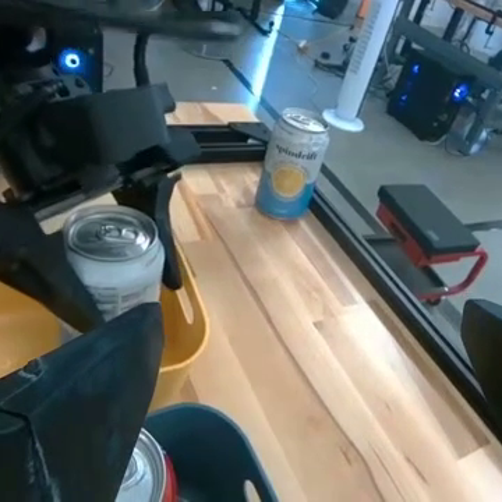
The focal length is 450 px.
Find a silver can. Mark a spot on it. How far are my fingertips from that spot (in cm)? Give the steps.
Where the fingertips would meet: pixel (327, 326), depth ≈ 10.9 cm
Silver can: pixel (115, 248), depth ≈ 27.0 cm
Forward = object depth - fingertip depth = 27.0 - 10.9 = 16.1 cm
Right of the fingertips ≈ -11.1 cm
Down from the fingertips ≈ -1.9 cm
Distance = √(forward² + right² + down²) = √(16.1² + (-11.1)² + (-1.9)²) = 19.6 cm
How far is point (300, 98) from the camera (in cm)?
332.6
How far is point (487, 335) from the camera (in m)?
0.097
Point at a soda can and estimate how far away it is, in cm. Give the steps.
Location: (299, 144)
Edge pixels: (275, 216), (308, 112)
Span in the image = √((308 - 275)² + (216 - 112)²) = 109 px
Real span ≈ 12.5 cm
Depth = focal length × real span / span in the image = 450 × 12.5 / 109 = 51.6 cm
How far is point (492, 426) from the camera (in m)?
0.392
